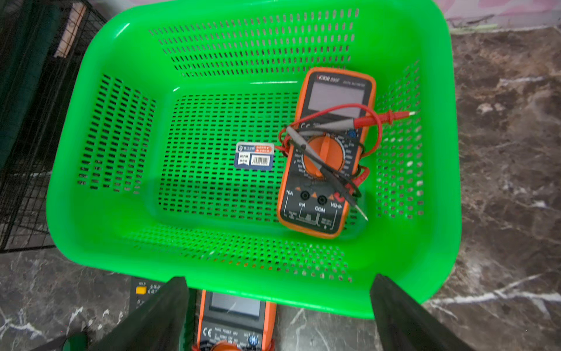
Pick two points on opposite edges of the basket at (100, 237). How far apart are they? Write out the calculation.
Real span ≈ 37.5 cm
Edge pixels: (55, 159), (458, 159)
Span in the image = 458 - 55 = 403 px
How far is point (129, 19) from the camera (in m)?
0.232
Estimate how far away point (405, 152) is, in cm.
17.8
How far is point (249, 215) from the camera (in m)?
0.256
